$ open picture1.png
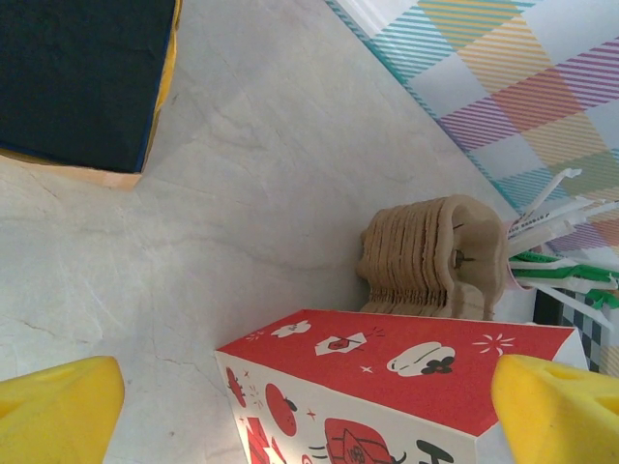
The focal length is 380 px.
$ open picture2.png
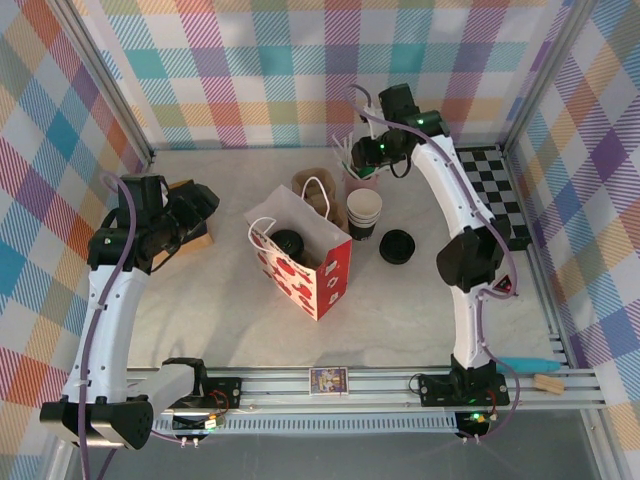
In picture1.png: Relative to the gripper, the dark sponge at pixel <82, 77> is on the left.
